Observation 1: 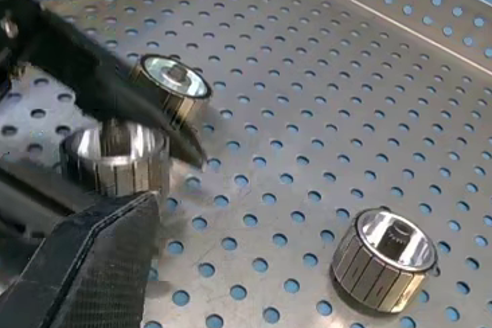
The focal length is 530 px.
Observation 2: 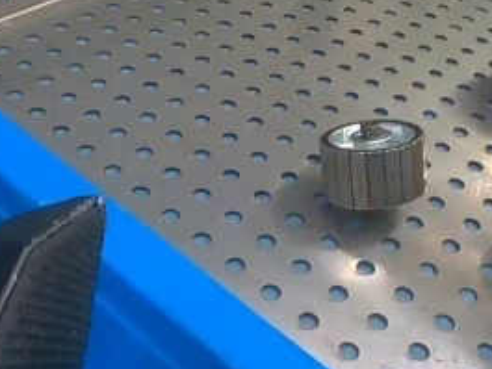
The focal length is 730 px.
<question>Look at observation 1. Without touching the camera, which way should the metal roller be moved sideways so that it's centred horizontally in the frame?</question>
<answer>Left</answer>
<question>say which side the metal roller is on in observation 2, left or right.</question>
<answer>Right</answer>
